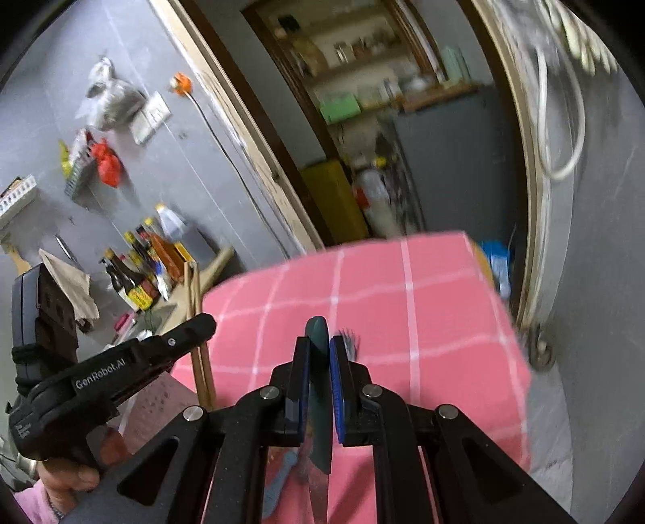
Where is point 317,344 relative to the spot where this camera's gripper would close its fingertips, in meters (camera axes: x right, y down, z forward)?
(-0.002, -0.005, -0.009)

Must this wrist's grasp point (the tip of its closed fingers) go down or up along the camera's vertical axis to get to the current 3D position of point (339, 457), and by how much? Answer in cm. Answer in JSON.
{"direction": "down", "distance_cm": 13.1}

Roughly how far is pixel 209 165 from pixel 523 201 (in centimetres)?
92.0

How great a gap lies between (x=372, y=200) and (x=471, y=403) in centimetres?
140.8

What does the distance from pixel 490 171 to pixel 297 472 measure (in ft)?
3.589

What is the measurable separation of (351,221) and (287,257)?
910 mm

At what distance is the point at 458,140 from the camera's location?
691mm

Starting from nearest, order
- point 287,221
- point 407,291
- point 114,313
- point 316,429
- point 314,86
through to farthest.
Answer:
point 316,429 < point 407,291 < point 287,221 < point 114,313 < point 314,86

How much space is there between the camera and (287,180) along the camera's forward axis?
2.075 feet

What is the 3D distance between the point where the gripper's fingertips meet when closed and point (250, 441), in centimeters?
7.8

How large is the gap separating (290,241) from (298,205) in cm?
10.8

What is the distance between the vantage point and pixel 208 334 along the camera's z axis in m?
0.160

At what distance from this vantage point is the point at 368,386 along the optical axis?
80 mm

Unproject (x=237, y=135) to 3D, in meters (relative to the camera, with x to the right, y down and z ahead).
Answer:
(-0.202, -0.360, 0.514)

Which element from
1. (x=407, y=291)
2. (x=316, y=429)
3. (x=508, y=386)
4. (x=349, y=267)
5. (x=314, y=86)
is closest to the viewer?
(x=316, y=429)

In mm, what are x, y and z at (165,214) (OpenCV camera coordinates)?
(-456, -198, 617)

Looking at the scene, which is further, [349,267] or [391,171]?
[391,171]

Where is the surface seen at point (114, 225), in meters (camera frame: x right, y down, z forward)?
(-0.878, -0.238, 0.774)

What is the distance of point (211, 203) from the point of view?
25.63 inches

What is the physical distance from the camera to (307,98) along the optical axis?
1.341 m

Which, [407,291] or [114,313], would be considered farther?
[114,313]

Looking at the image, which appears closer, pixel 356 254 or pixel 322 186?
pixel 356 254

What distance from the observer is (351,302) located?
33.3cm

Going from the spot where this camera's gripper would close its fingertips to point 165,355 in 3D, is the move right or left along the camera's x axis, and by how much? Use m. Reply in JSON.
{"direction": "left", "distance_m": 0.093}

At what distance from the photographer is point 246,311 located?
396 mm

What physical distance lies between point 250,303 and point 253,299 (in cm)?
1.1

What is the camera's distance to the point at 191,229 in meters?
0.653
